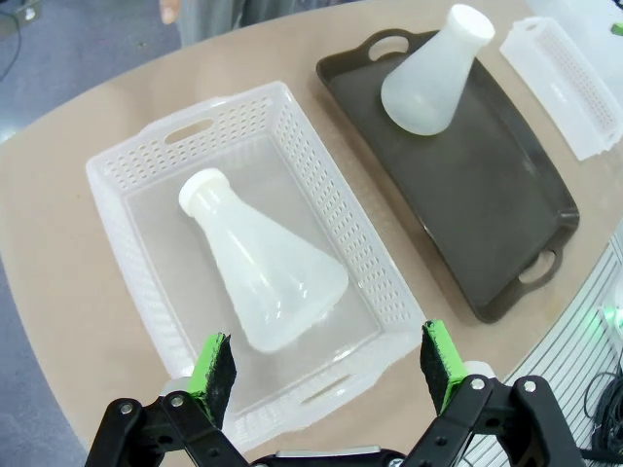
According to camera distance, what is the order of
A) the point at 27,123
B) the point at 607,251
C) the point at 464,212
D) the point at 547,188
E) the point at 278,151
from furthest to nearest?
the point at 27,123 → the point at 607,251 → the point at 547,188 → the point at 464,212 → the point at 278,151

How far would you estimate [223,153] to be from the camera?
1.257 feet

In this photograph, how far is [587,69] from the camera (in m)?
0.530

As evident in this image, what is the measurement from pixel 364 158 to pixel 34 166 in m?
0.418

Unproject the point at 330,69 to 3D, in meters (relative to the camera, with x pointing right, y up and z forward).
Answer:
(0.025, 0.222, 0.429)

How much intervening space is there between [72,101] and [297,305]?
391mm

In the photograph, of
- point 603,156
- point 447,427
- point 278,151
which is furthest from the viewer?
point 603,156

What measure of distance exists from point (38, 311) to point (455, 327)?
48.1cm

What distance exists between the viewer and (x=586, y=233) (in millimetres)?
476

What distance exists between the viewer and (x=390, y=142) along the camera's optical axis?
1.408ft

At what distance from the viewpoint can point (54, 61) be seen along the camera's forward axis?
4.165 feet

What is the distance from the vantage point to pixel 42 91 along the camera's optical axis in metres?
1.224

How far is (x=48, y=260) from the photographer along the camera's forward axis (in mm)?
316

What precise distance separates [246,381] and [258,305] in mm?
103

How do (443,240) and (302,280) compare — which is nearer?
(302,280)

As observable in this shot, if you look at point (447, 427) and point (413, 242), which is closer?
point (447, 427)

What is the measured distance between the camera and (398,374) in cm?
36.2

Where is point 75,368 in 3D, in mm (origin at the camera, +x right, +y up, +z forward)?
(-249, -138, 296)

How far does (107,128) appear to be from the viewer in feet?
1.200

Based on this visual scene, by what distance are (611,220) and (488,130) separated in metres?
0.340

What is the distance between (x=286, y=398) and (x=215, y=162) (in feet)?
0.853

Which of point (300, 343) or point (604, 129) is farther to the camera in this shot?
point (604, 129)

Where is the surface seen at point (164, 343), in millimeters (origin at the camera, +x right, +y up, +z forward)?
(-119, -86, 260)
